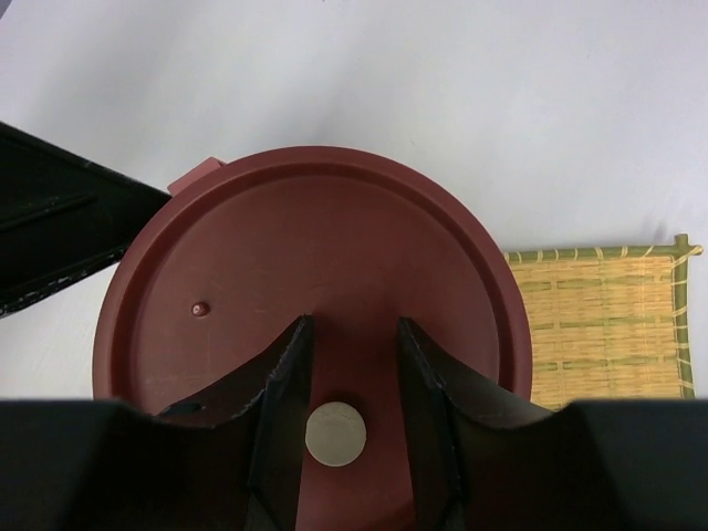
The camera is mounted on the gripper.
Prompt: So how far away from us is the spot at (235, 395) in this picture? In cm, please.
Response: Around 8.2 centimeters.

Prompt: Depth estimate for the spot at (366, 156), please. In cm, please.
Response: Around 15.1 centimeters.

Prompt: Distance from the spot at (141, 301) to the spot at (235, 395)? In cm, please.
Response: Around 8.6 centimeters.

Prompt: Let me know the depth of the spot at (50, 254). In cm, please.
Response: Around 13.8 centimeters.

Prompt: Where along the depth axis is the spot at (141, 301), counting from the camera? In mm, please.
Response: Around 149 millimeters.

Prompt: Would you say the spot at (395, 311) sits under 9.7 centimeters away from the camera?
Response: No.

